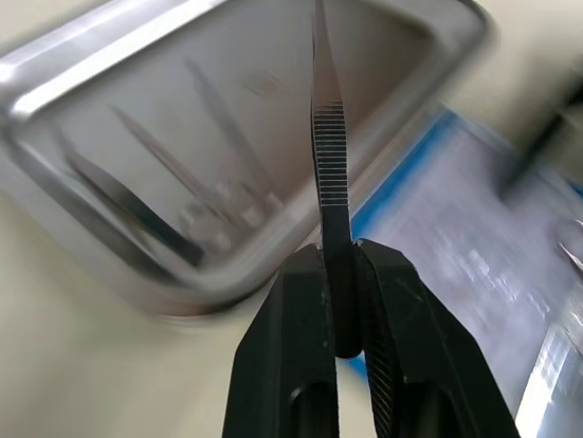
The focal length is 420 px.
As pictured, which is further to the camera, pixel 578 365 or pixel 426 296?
pixel 578 365

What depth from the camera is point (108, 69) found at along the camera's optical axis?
0.279 metres

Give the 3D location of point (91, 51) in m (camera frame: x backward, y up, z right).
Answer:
(-0.283, 0.114, -0.136)

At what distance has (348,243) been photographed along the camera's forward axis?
93 millimetres

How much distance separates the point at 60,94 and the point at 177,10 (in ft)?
0.369

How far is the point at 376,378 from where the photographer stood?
7.2 cm

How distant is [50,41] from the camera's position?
26.5 centimetres

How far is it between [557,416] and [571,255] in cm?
8.4

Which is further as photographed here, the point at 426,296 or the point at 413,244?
the point at 413,244

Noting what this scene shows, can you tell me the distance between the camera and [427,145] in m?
0.252

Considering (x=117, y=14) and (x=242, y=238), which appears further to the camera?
(x=117, y=14)

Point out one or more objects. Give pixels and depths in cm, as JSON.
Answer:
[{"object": "thin steel forceps", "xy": [325, 140], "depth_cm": 10.0}]

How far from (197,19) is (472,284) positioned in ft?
0.873

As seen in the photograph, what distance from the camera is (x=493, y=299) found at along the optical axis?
0.202m

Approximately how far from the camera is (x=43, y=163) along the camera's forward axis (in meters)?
0.241

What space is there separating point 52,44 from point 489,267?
0.962 feet

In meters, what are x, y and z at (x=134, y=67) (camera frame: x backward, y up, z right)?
(-0.281, 0.103, -0.106)

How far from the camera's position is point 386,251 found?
3.40 inches
